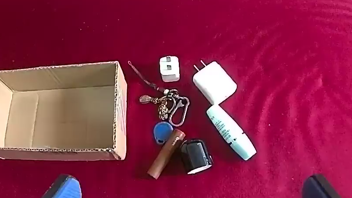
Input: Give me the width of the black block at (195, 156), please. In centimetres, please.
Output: 3.4 cm.
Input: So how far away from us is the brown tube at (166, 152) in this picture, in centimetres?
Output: 34.8 cm.
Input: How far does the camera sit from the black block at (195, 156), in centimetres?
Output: 32.8 cm.
